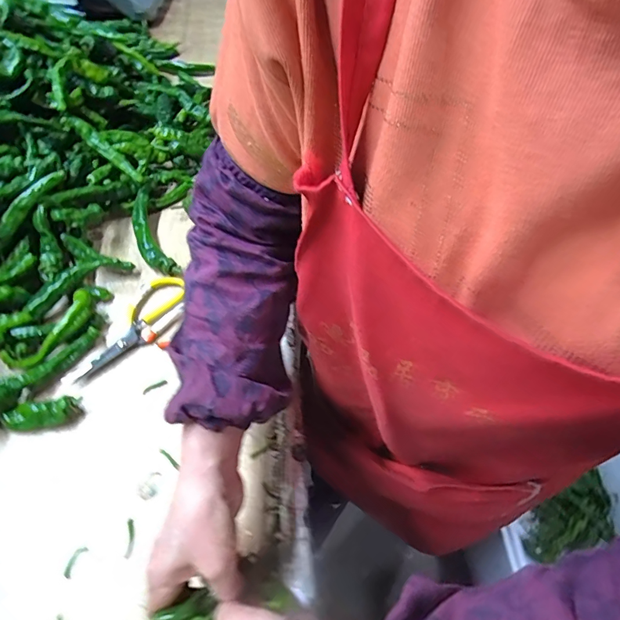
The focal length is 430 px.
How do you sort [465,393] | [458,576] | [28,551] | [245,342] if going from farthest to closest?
[458,576]
[28,551]
[245,342]
[465,393]

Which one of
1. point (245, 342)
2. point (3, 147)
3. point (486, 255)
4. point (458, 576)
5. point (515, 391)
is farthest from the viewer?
point (458, 576)

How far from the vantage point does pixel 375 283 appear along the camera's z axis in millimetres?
247

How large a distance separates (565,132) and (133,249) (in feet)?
1.891

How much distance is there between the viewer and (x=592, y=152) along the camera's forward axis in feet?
0.488

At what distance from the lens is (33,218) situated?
0.515 meters

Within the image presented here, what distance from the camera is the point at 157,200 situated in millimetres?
642

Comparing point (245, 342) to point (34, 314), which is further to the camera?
point (34, 314)

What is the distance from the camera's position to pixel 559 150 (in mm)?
155

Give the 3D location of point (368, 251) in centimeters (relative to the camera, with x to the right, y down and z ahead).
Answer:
(3.2, -3.2, 23.6)

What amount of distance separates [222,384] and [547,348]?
21.3 centimetres

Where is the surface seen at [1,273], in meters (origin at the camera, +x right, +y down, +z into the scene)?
(-0.358, -0.042, 0.501)

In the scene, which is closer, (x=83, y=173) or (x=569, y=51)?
(x=569, y=51)

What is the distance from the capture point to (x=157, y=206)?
0.643 m

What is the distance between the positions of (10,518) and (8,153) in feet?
1.369

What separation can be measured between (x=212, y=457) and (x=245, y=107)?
0.796 ft

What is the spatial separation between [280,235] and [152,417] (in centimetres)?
26.4

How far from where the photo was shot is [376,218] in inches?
8.86

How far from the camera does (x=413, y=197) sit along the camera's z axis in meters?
0.211

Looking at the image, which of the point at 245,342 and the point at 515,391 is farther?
the point at 245,342

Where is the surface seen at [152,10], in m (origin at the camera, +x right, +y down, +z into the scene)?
(-0.362, -0.692, 0.996)

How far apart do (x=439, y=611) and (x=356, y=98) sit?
28.2 cm

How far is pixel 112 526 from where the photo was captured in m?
0.406
